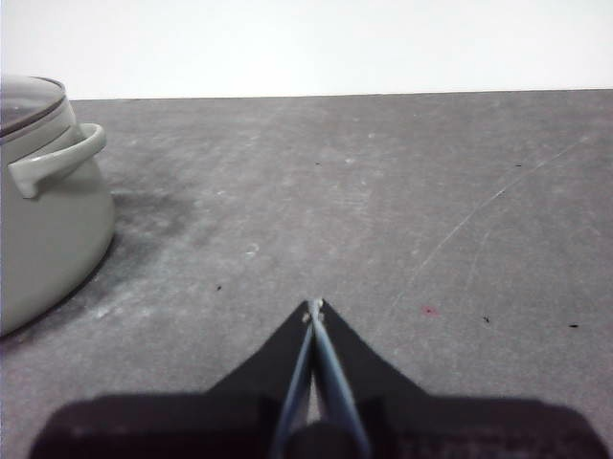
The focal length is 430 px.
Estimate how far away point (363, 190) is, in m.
0.46
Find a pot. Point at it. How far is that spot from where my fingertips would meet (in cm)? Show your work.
Where the fingertips would meet: pixel (313, 311), depth ≈ 13.4 cm
Pot: pixel (42, 220), depth ≈ 28.9 cm
Ahead = object depth − fingertip depth = 28.9 − 13.4 = 15.5 cm
Right of the fingertips ≈ -18.0 cm
Down from the fingertips ≈ -3.1 cm
Straight-line distance = √(ahead² + right² + down²) = √(15.5² + (-18.0)² + (-3.1)²) = 24.0 cm
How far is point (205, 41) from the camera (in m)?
0.76
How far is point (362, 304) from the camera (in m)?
0.31
